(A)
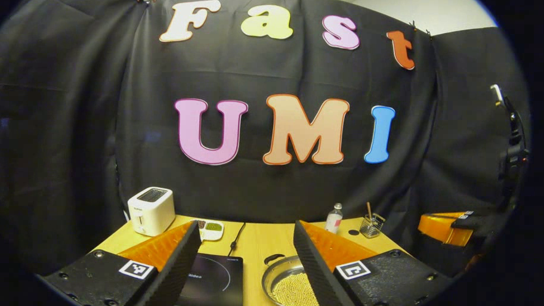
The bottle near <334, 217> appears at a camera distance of 0.654 m.
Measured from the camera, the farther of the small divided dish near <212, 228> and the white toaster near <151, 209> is the small divided dish.
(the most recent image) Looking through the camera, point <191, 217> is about 0.751 m away.
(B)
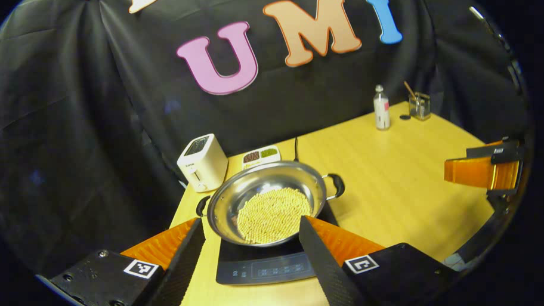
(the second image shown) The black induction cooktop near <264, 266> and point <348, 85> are 0.739 m apart.
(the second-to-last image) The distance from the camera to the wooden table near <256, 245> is 0.629 m.
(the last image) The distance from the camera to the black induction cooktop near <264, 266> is 0.314 m.
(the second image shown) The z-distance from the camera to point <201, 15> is 0.470 m.
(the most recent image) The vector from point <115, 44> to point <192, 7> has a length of 0.398 m.
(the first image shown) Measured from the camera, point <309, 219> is 0.824 m away.
